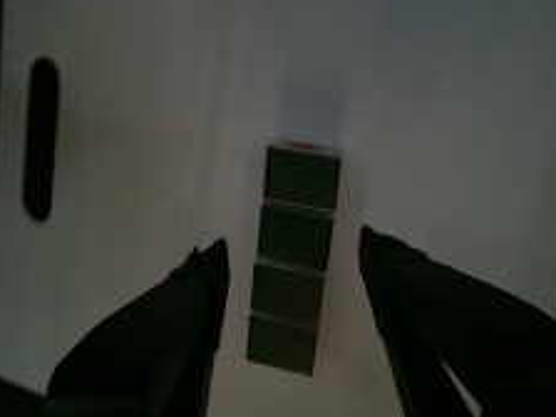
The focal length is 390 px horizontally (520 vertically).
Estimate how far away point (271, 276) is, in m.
0.201
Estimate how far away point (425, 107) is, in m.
0.200
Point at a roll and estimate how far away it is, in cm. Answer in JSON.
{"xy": [291, 251], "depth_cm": 19.8}
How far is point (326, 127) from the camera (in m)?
0.207
